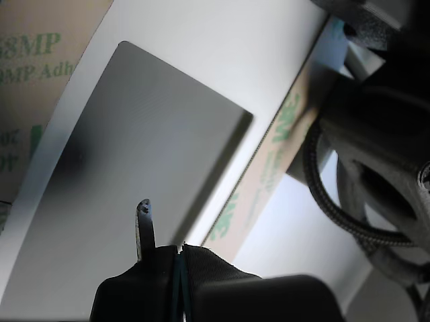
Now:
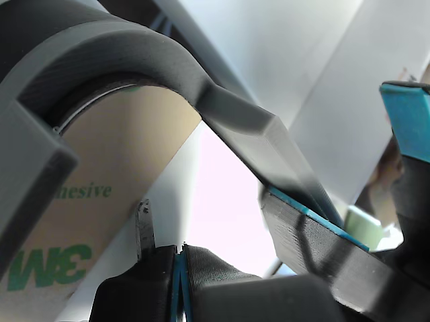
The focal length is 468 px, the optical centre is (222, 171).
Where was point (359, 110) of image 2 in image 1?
out of view
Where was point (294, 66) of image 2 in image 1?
out of view
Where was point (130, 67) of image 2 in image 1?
out of view
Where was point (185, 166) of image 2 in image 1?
out of view
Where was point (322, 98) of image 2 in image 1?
out of view
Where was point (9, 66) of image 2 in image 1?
out of view
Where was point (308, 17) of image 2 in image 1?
out of view
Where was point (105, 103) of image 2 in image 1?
out of view
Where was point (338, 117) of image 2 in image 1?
out of view
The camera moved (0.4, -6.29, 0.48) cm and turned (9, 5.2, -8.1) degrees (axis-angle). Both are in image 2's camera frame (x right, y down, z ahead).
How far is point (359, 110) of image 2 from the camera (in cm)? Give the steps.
Same point in image 1: out of view, so can't triangulate
Depth by eye ≈ 32.5 cm
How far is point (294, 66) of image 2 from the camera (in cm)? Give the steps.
Same point in image 1: out of view, so can't triangulate
Depth by eye ≈ 31.4 cm
